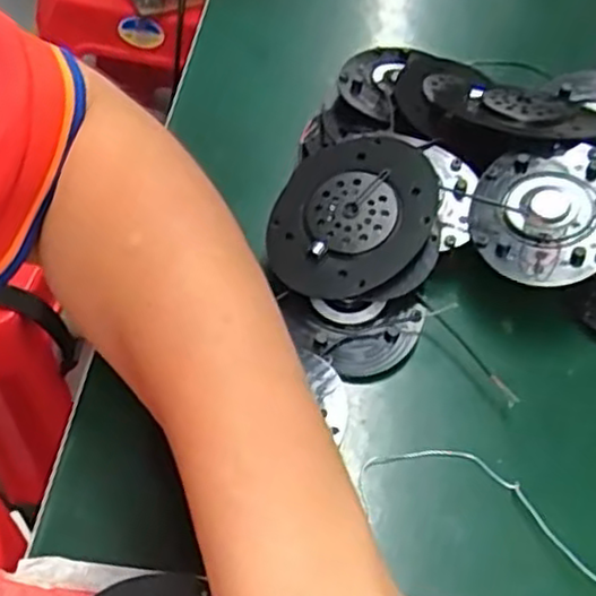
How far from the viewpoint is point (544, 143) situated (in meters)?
0.39

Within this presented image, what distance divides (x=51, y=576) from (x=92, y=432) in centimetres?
7.2

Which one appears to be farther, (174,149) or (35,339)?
(35,339)

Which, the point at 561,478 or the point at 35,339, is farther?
the point at 35,339

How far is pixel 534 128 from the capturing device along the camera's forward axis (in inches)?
15.72

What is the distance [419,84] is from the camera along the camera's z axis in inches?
17.39

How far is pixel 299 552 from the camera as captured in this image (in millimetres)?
188

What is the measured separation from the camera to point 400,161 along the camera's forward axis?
1.224ft

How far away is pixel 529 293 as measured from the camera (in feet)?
1.23

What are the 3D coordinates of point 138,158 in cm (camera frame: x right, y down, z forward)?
(-5.7, -4.8, 27.6)

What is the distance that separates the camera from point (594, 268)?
35.2 centimetres

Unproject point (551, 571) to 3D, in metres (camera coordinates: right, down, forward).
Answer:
(0.097, 0.106, 0.296)

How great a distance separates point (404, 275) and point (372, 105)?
0.12 m

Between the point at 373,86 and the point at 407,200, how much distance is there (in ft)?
0.37

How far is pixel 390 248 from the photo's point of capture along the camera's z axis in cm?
35.3

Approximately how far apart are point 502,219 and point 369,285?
0.07 metres

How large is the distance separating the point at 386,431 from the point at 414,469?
0.02 m

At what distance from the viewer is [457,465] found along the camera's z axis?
32.3 cm

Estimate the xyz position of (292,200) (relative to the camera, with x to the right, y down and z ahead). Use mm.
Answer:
(-3, -44, 368)

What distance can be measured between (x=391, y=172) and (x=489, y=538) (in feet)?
0.55
